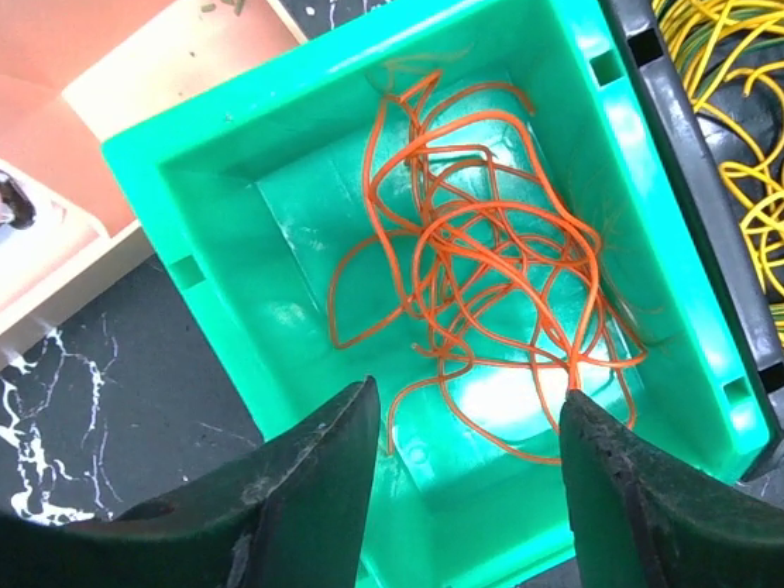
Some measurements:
Tell me which way, left or right, the TCP should go for the green bin seen at (237, 203). Answer in a sentence.
Answer: I'd say left.
Tell me how much farther the gripper must advance to line up with the green bin seen at (237, 203). Tell me briefly.
Answer: 6.5 centimetres or so.
